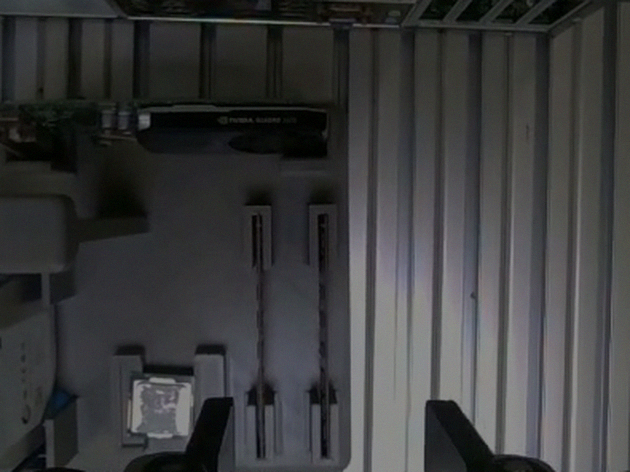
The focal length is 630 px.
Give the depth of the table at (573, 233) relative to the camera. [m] Approx. 0.380 meters.
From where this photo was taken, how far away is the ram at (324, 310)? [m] Approx. 0.371 meters.
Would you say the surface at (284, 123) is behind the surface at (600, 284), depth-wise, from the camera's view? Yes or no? No.
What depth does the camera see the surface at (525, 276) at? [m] Approx. 0.381 meters.
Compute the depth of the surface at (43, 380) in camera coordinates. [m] Approx. 0.342 meters.
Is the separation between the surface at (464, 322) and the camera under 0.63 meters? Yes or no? Yes.
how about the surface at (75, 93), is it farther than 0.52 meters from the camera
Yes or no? No.
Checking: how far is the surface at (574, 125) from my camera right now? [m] Approx. 0.376 meters.
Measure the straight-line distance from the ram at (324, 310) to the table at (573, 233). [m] Approx. 0.155 meters.
